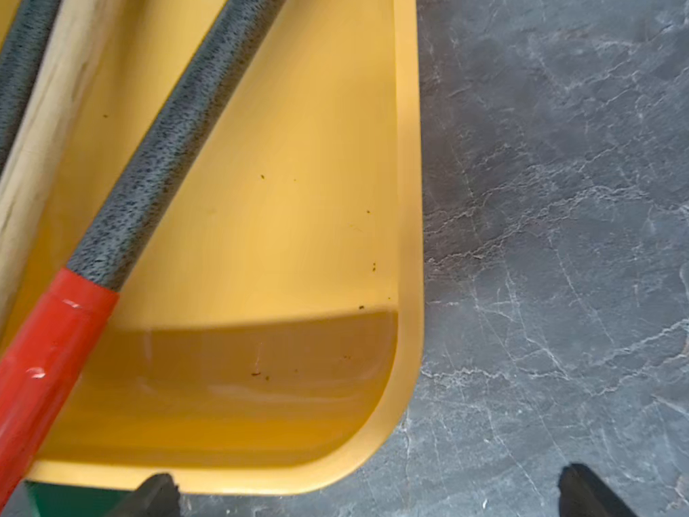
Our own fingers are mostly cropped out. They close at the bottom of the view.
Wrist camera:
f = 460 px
Query: Side offset from my fingertips to the wooden-handled hammer at (41, 127)?
Result: left 157 millimeters
Query: what's the in-plane offset to the small hoe at (189, 104) from the tool tip's line
Result: left 77 millimeters and up 53 millimeters
Query: Compute the distance along the gripper's forward axis from the finger tips to the small hoe at (189, 104).
Result: roughly 139 millimeters
Query: how far should the hand go to the side and up or down to be in front of the storage box at (404, 140)
Result: right 12 millimeters and up 50 millimeters
Query: Determine if the end effector, advanced 80 millimeters along its pointing direction, would still be short of the wooden-handled hammer at (41, 127). Yes or no?
Result: yes
